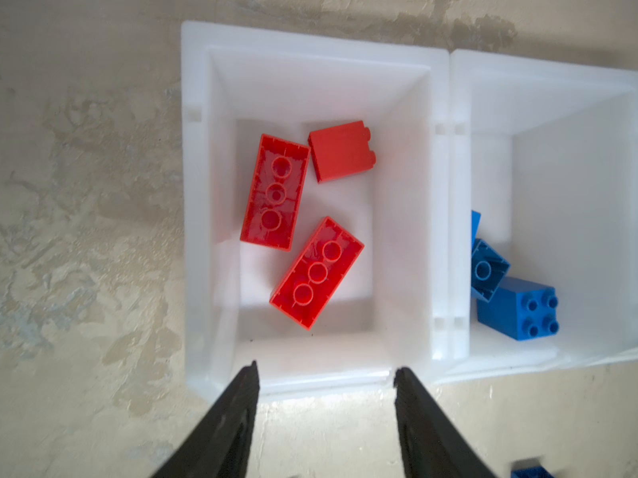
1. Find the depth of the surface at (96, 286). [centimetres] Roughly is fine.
18 cm
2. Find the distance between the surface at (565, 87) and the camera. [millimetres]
141 mm
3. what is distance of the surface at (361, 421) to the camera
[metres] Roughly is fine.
0.21 m
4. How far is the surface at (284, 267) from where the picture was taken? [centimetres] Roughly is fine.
19 cm
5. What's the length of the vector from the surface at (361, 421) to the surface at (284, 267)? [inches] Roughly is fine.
5 in
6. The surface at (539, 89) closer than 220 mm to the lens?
yes
